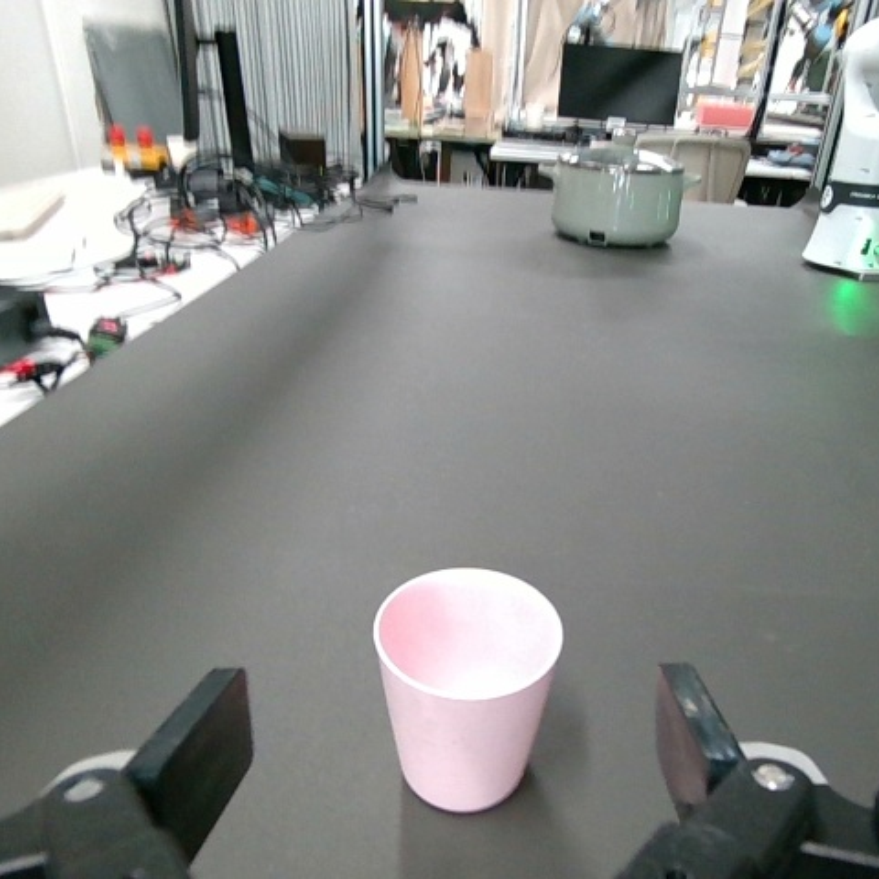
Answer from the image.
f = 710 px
the pink cup seen at [466, 636] distance from fingertips: 16.2 cm.
